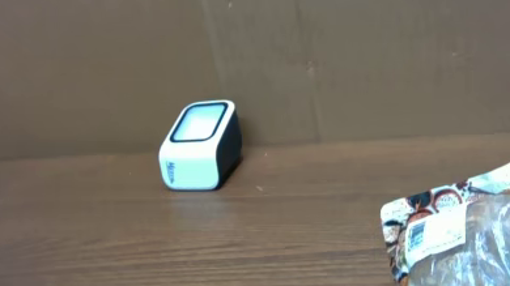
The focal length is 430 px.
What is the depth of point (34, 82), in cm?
78.3
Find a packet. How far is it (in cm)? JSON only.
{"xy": [498, 233], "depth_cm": 23.7}
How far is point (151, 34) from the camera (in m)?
0.66
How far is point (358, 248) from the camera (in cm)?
39.9
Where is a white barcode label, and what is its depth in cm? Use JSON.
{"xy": [437, 231], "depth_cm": 26.7}
